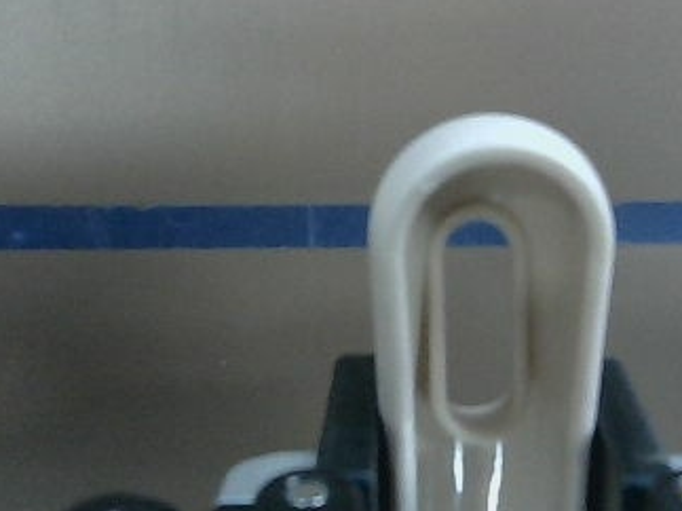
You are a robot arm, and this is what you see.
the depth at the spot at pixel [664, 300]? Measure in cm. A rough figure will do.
22 centimeters
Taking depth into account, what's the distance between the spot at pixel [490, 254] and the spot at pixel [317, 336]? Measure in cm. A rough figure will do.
4 centimeters
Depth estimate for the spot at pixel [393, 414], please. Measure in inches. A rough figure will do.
5 inches
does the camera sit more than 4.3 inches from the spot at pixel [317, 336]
yep
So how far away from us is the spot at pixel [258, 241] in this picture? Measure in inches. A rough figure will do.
9 inches
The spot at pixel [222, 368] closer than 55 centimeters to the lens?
yep
